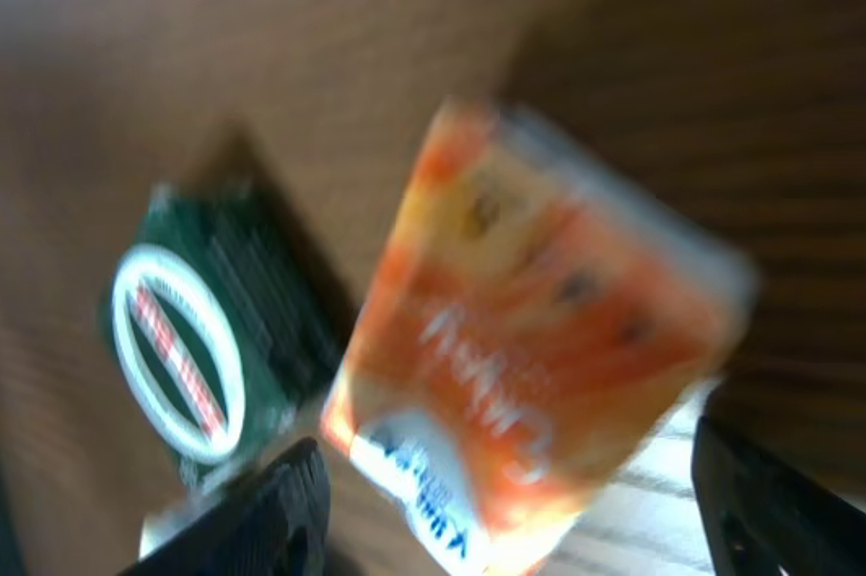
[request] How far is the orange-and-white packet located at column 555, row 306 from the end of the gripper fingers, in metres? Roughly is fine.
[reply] 0.04 metres in a straight line.
